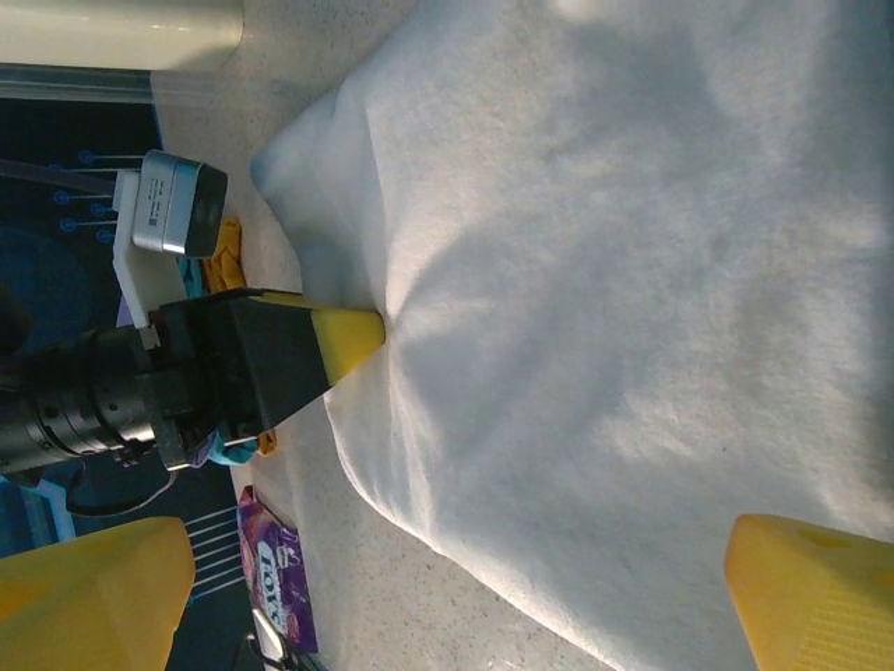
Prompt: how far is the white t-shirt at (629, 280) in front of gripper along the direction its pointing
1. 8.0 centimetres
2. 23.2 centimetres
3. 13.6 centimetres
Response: 1.

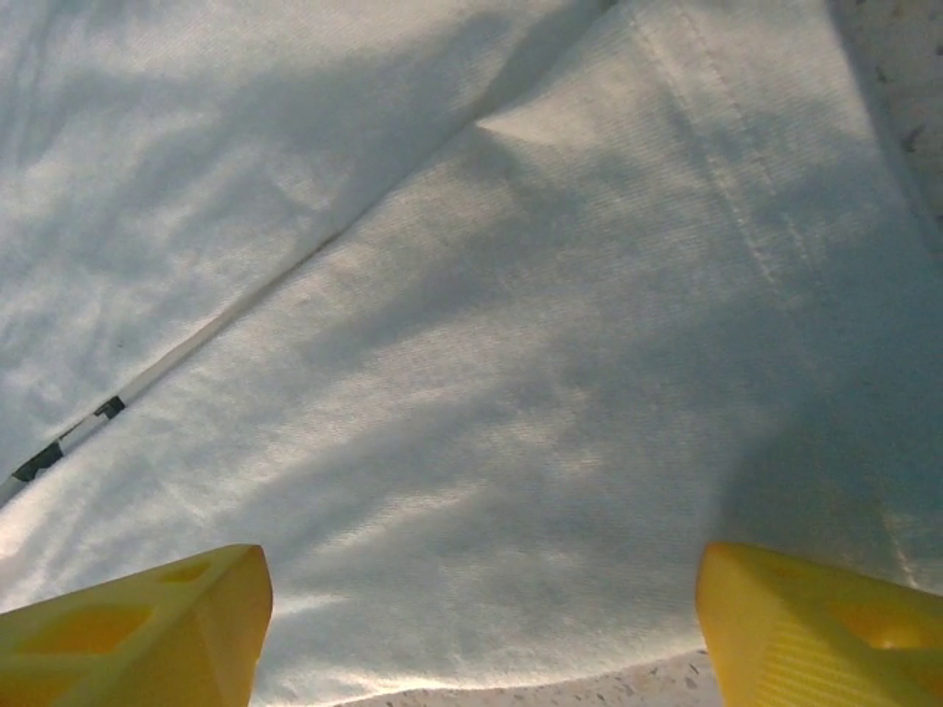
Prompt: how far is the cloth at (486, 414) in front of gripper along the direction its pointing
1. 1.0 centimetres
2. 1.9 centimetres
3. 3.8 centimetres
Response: 3.

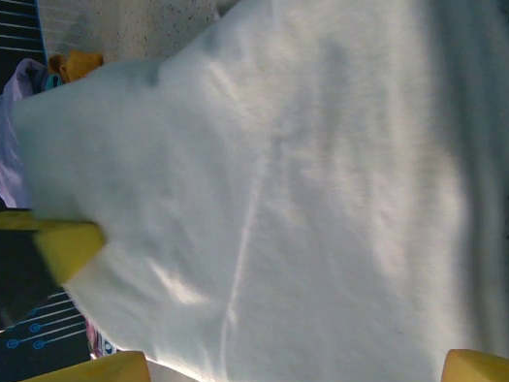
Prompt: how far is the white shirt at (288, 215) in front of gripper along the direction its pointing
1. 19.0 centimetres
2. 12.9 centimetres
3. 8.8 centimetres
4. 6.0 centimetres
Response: 3.

